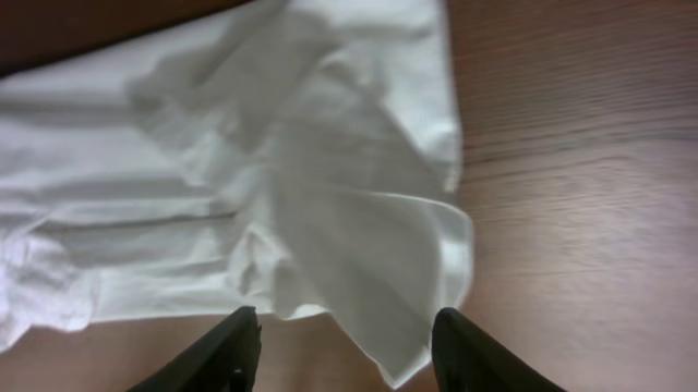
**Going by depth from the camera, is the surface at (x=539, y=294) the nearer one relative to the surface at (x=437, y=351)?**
No

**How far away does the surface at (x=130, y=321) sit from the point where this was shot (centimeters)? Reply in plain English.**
Maybe 32.4 centimetres.

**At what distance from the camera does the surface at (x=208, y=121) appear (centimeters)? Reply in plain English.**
Approximately 20.9 centimetres.

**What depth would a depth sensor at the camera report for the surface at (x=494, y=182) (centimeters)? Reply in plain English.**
I'd say 20.0 centimetres.

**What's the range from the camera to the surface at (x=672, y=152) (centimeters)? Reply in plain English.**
Roughly 17.7 centimetres from the viewpoint.

